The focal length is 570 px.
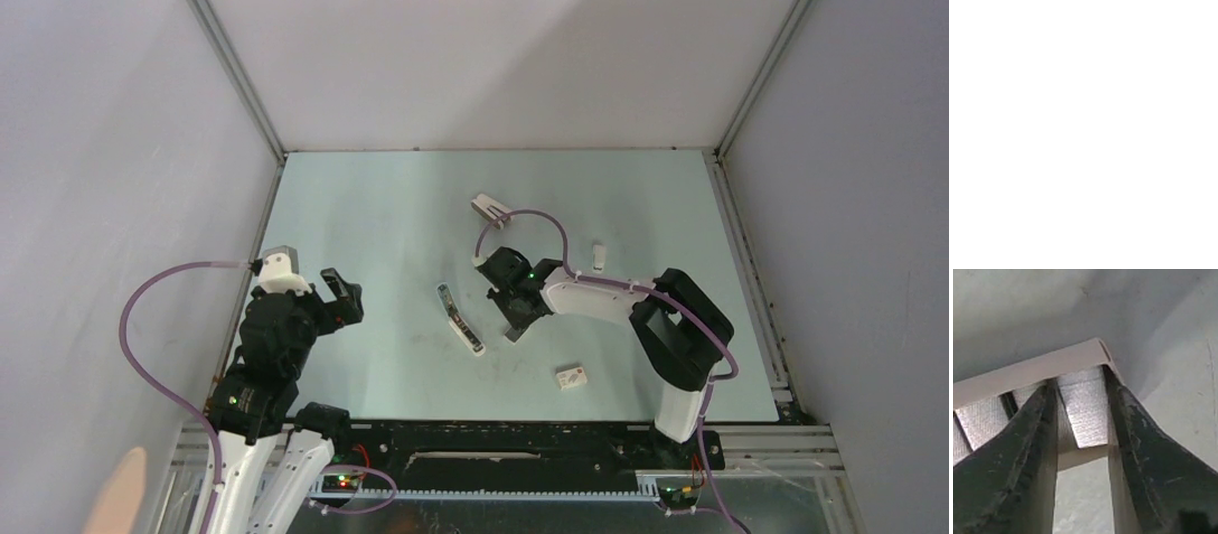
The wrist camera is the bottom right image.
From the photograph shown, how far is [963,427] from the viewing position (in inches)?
5.93

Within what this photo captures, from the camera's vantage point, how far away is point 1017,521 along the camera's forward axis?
69 millimetres

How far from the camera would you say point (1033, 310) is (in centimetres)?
14.6

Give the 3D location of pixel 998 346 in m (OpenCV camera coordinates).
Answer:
(-0.023, -0.015, 0.151)

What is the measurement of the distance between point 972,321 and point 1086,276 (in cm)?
3.2

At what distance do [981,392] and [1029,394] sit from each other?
0.012m

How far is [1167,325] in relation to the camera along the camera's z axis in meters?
0.152

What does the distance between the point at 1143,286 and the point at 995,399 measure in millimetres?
48

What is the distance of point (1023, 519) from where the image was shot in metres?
0.075

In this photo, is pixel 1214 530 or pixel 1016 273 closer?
pixel 1214 530

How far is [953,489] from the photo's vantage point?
0.273 ft

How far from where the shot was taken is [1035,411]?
0.120 metres

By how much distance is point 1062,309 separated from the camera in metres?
0.147

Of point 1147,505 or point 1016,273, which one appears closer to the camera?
point 1147,505

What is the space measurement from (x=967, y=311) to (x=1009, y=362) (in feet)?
0.061

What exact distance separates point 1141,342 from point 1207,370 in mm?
22

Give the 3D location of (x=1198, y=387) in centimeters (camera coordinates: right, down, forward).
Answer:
(3.3, -0.4, 16.5)

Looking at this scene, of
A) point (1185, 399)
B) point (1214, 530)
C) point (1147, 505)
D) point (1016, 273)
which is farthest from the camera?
point (1185, 399)

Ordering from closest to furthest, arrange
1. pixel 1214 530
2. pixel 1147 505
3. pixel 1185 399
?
pixel 1214 530
pixel 1147 505
pixel 1185 399

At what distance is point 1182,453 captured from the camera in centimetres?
9.9

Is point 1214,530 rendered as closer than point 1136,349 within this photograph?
Yes

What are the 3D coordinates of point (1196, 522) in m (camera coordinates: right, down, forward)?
(0.008, 0.008, 0.042)

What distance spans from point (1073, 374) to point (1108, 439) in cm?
2.3
